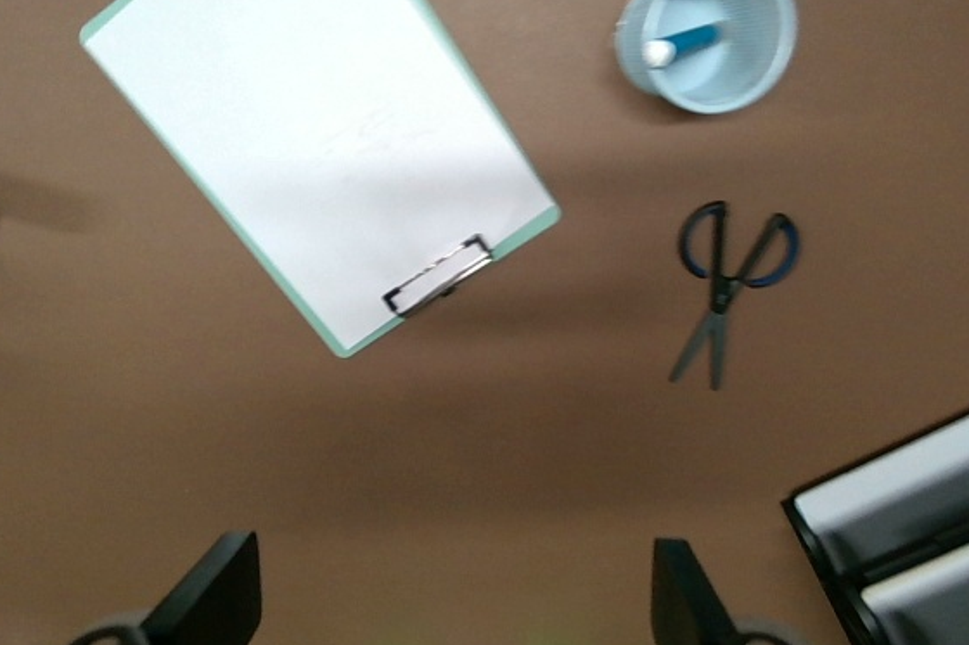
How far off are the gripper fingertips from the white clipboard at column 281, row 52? 43.5 centimetres
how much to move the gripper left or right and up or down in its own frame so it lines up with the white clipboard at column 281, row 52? left: 15.0 centimetres, up: 20.9 centimetres
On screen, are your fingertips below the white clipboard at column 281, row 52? yes
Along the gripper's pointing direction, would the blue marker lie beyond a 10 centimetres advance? yes
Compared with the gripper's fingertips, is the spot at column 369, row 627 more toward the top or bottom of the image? bottom
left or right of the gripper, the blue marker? right
